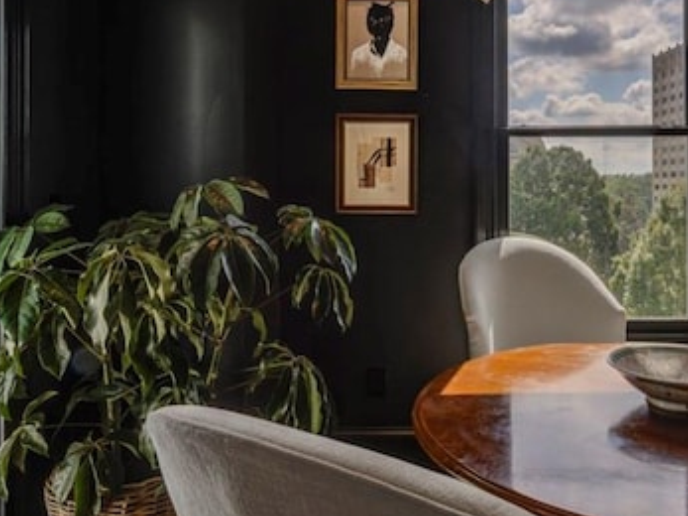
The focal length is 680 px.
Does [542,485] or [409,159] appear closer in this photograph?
[542,485]

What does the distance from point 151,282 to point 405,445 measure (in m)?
1.63

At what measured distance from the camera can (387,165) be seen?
2.82m

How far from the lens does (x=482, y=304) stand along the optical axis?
2233 millimetres

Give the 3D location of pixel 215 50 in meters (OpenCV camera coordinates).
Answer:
(-0.40, -0.66, 2.27)

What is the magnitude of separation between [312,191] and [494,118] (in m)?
0.81

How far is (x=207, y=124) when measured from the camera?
7.38 ft

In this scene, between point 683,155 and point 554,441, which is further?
point 683,155

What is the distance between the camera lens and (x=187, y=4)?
2.25 meters

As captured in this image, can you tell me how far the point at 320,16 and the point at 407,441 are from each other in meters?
1.78

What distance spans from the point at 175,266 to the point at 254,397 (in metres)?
0.81

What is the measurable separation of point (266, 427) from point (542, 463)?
56 cm

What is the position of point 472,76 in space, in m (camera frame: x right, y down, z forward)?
(0.53, -0.75, 2.78)

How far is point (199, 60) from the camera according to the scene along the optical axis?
225cm

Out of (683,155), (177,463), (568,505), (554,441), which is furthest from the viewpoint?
(683,155)

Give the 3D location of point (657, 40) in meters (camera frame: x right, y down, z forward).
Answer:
(1.32, -0.92, 2.76)

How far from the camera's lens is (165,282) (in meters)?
1.53

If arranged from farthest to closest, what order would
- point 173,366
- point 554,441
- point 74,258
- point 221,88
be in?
1. point 221,88
2. point 74,258
3. point 173,366
4. point 554,441

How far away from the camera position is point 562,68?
2.82 meters

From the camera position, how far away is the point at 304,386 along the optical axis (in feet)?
5.83

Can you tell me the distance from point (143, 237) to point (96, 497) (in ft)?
1.93

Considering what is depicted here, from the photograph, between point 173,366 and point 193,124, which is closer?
point 173,366

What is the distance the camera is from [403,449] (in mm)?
2835
